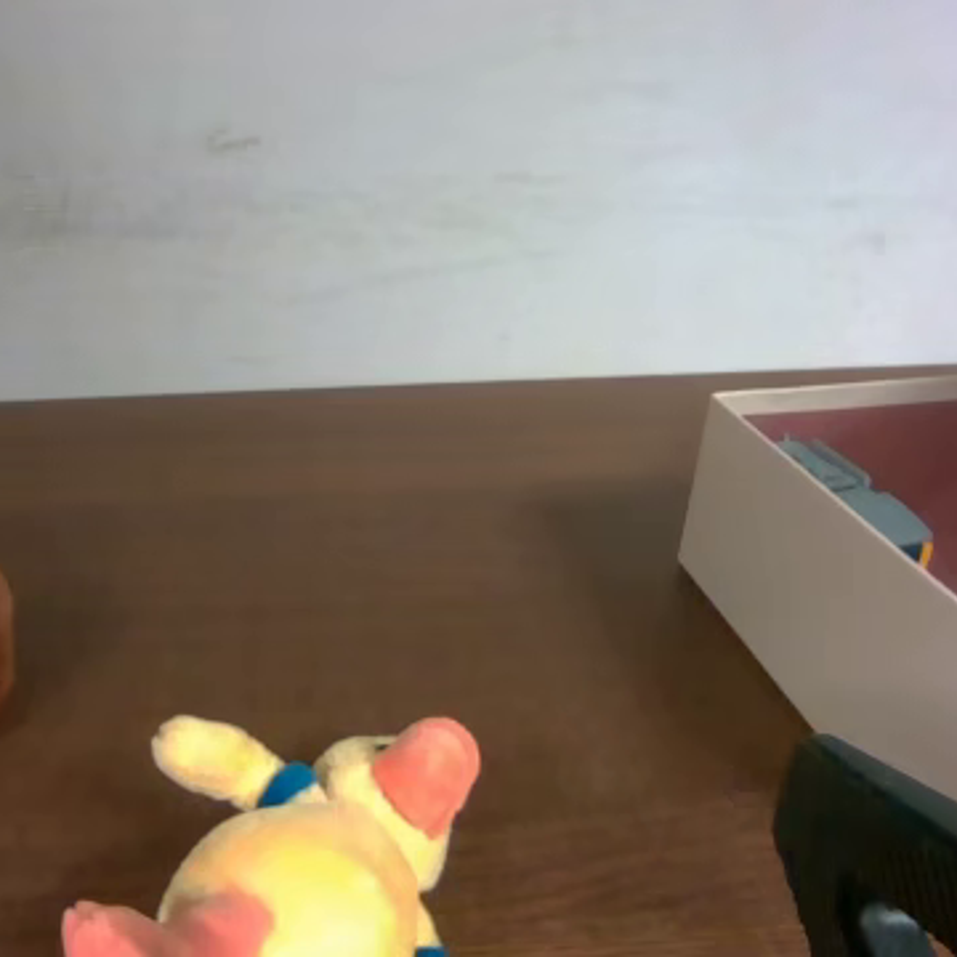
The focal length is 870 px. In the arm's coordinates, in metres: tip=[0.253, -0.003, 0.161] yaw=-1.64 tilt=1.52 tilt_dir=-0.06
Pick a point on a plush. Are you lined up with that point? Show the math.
Plush: pixel (301, 881)
Where the gripper would land if lowered vertically: below the image
Offset right in the image ~ -0.019 m
Offset up in the image ~ 0.066 m
Image right, in the arm's axes = (cos(yaw), sin(yaw)) = (cos(-1.64), sin(-1.64)) = (-0.069, -0.998)
Image up, in the arm's axes = (-sin(yaw), cos(yaw)) = (0.998, -0.069)
Move = offset right * image right + offset up * image up = -0.019 * (-0.069, -0.998) + 0.066 * (0.998, -0.069) = (0.067, 0.014) m
Target = tip + move = (0.253, -0.003) + (0.067, 0.014) = (0.320, 0.011) m
Length of the move = sqrt(0.067**2 + 0.014**2) = 0.068 m
Lined up (within 0.02 m)? 0.068 >= 0.02, so no
